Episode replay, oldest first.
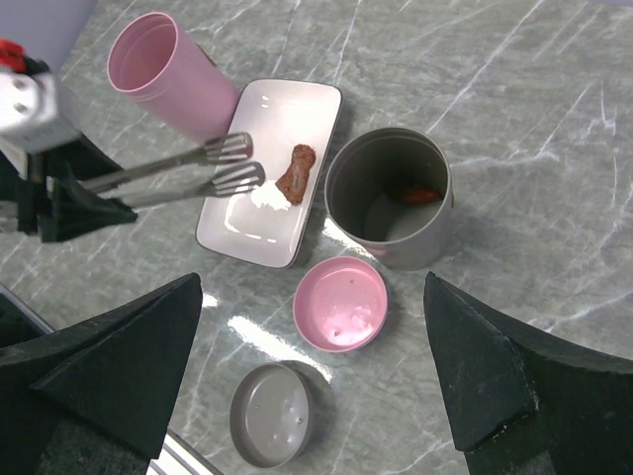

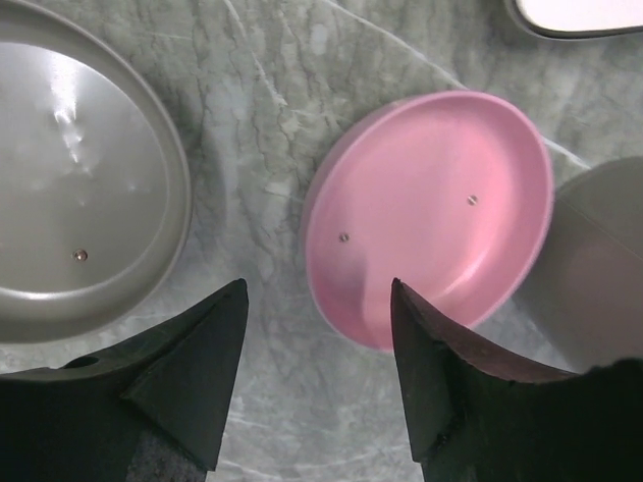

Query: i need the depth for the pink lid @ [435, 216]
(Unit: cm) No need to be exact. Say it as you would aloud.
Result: Eighteen centimetres
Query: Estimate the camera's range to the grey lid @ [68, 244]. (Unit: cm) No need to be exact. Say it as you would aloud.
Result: Sixteen centimetres
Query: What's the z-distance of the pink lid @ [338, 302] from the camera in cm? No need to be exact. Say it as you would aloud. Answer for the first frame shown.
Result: Forty-seven centimetres
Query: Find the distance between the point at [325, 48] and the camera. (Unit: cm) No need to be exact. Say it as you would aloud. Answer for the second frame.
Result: Fifteen centimetres
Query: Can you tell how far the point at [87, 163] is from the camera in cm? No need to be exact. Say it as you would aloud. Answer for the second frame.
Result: Fifteen centimetres
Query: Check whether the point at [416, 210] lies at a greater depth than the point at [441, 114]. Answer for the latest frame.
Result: Yes
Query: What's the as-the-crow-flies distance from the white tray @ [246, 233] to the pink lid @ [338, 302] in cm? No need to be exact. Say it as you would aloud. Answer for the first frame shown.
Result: Fifteen centimetres
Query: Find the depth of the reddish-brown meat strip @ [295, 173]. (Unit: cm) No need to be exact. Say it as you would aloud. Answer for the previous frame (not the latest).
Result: Fifty centimetres
